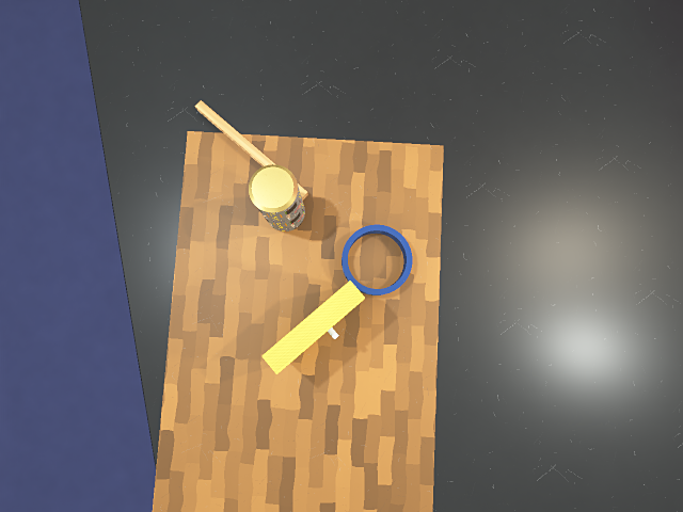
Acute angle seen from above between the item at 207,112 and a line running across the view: 41°
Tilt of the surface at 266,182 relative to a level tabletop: 0°
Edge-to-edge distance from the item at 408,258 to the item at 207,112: 8.2 centimetres
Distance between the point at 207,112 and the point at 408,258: 33.2 centimetres
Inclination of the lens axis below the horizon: 84°
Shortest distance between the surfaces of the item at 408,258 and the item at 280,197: 6.5 centimetres
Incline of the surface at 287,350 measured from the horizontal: 0°
